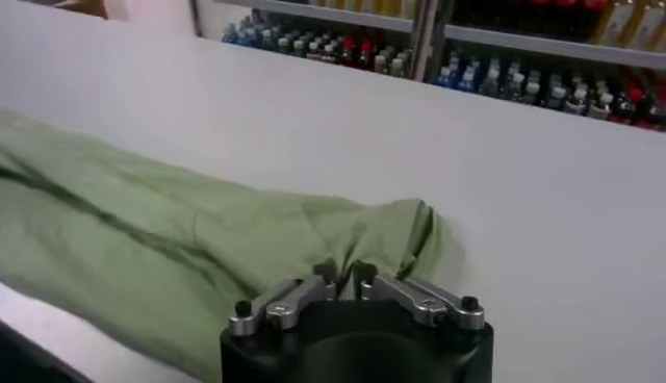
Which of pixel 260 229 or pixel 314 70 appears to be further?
pixel 314 70

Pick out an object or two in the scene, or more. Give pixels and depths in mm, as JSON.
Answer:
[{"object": "cloth", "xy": [157, 239], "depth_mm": 321}]

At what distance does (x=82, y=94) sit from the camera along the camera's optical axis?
1.793 feet

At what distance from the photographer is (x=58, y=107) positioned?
20.18 inches

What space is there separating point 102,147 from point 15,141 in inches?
4.19

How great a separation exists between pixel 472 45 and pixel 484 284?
1.324 meters

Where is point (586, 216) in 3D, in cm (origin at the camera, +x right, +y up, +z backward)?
(27.1, -2.3, -37.2)

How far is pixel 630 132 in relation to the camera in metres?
0.512

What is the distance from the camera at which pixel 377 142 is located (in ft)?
1.534

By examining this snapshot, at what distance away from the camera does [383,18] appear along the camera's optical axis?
1219 millimetres

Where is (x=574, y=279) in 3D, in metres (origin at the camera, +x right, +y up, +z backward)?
(0.215, -0.075, -0.309)

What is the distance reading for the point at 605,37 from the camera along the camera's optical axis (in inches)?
40.46

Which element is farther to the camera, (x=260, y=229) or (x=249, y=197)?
(x=249, y=197)

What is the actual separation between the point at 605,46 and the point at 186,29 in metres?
2.390

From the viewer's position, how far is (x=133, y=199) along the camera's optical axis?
1.189 ft

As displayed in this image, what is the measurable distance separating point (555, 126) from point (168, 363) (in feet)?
1.873

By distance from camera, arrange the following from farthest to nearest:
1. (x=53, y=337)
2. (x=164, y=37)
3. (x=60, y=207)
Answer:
(x=164, y=37), (x=60, y=207), (x=53, y=337)

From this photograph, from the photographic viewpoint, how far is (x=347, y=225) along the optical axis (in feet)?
1.095
